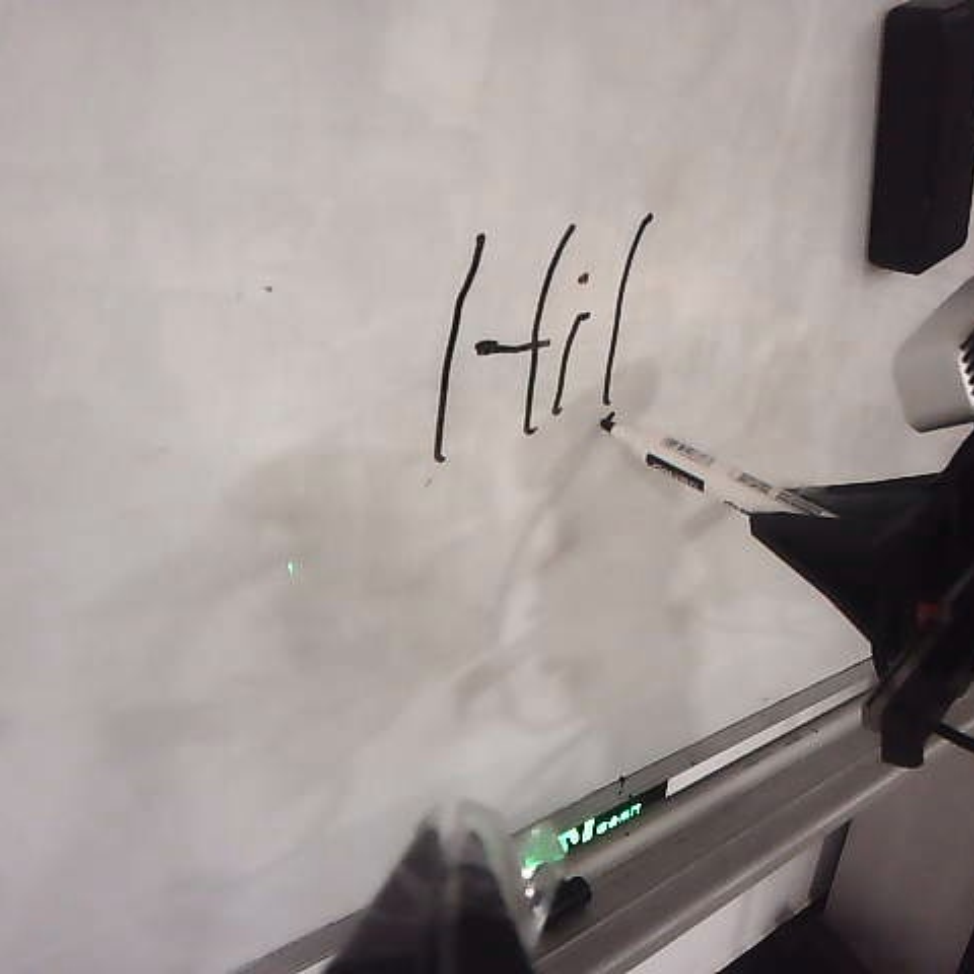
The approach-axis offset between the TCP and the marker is 26.0 cm.
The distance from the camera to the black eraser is 41.9 cm.
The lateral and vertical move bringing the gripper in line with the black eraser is 18.6 cm right and 1.7 cm up.
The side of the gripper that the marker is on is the right.
